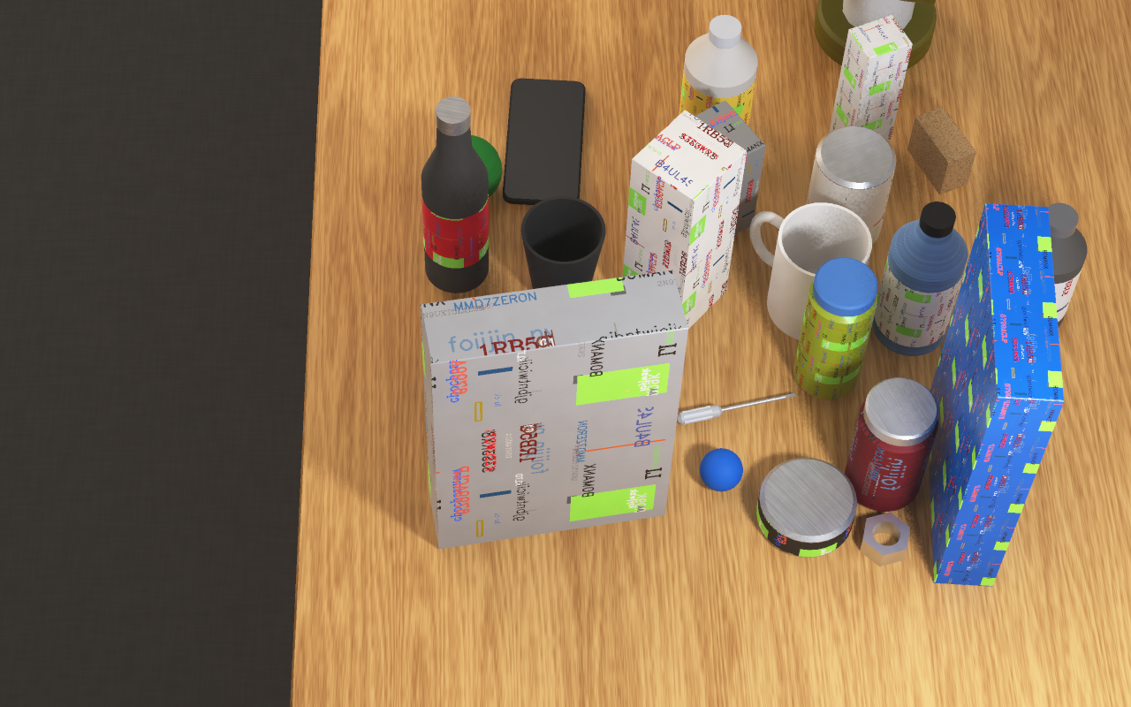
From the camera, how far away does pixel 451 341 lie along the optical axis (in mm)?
1754

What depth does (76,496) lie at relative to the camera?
289.3 cm

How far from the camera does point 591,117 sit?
7.407 ft

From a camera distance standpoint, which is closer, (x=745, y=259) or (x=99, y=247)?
(x=745, y=259)

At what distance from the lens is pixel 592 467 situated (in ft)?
6.292

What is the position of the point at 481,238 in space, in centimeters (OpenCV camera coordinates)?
(-7.7, -10.5, 208.4)

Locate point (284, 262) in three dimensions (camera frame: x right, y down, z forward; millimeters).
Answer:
(-380, -124, 3102)

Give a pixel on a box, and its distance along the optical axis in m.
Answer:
(872, 76), 2.099 m

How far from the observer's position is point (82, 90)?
3.258 meters

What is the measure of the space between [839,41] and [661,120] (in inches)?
7.76

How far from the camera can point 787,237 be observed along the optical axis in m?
2.096

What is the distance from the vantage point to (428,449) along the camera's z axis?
6.318 ft

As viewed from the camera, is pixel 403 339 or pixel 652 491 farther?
pixel 403 339

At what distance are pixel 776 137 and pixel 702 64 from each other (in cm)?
14.4

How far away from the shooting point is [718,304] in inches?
84.16

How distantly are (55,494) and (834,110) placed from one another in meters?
1.218

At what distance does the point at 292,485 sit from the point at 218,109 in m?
0.632

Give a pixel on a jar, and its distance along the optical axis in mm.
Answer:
(892, 444), 1924 mm

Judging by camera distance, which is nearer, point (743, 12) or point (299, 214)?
point (743, 12)
